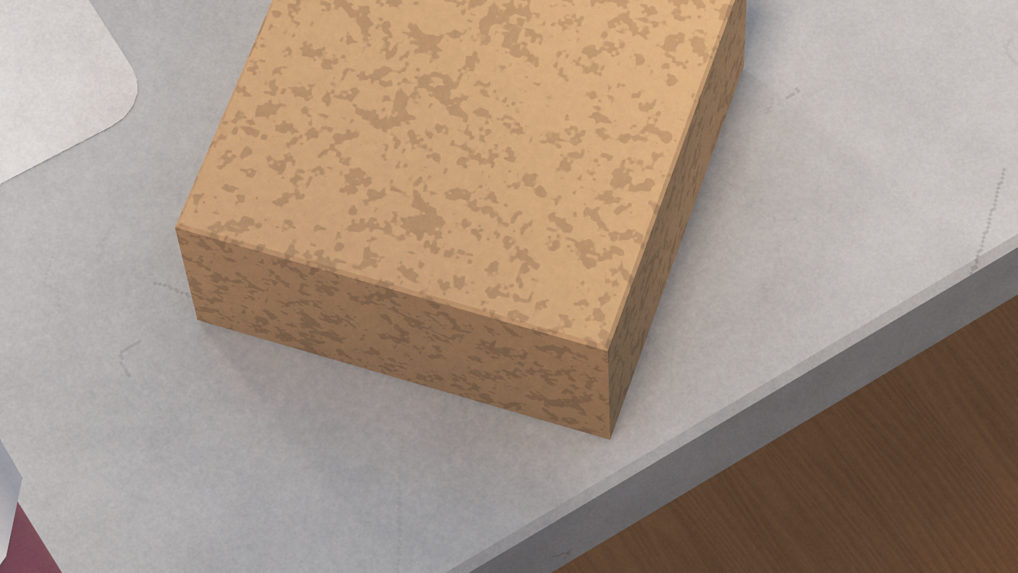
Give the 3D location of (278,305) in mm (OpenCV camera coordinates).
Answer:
(-49, 4, 789)

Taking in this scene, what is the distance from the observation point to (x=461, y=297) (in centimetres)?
76.1

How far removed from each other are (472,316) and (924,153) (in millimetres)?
124

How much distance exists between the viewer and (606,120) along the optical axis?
780mm

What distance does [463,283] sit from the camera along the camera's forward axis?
763mm

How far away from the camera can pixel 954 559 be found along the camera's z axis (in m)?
1.432

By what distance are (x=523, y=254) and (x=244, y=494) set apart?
83 millimetres

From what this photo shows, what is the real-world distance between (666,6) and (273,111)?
88mm

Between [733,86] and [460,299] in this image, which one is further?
[733,86]

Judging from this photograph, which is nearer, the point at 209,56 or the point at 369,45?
the point at 369,45

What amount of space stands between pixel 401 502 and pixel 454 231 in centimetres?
6.3

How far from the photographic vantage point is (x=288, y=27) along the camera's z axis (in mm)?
793

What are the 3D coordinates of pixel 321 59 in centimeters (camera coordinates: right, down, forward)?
(-4.0, -4.9, 78.9)

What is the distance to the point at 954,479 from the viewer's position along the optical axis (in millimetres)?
1447

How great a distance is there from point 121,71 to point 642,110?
13.2 centimetres

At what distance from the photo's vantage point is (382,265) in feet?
2.511

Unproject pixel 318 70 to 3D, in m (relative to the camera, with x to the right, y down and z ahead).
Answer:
(-0.041, -0.046, 0.788)

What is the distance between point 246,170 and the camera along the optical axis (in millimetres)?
777

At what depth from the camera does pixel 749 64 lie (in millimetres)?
837

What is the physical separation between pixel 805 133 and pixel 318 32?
115 mm
